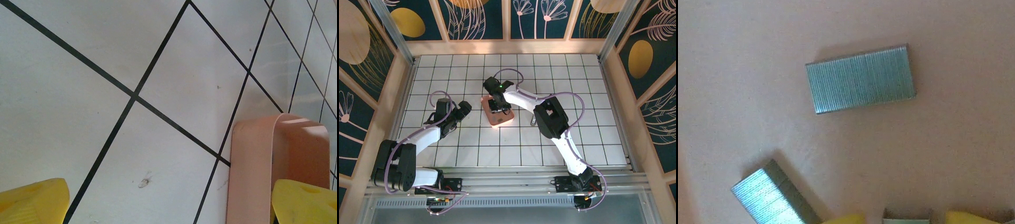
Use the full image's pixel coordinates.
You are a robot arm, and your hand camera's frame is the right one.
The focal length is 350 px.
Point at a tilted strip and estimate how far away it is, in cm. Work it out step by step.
Pixel: (776, 198)
Endpoints: (755, 221), (796, 189)
Size in pixels = √((796 - 755)² + (221 - 189)²) = 52 px
True size ≈ 1.4 cm
Distance = focal length · true size / size in pixels = 350 · 1.4 / 52 = 9.4 cm
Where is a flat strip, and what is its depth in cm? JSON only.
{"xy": [861, 80], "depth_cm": 8.5}
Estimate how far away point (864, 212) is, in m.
0.10
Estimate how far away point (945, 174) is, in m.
0.09
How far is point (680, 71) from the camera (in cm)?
9.2
